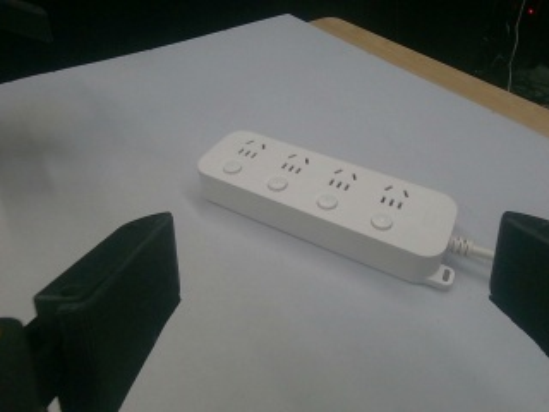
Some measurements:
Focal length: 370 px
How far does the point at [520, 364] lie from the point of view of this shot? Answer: About 21.4 cm.
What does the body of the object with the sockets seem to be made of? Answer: Hard, smooth plastic
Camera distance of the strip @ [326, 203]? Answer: About 26.8 cm.
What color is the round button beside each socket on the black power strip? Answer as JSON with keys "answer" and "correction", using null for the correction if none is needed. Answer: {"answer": "white", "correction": "The power strip is white, not black."}
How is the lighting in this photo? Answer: The lighting is fairly dim, with the background falling into near darkness.
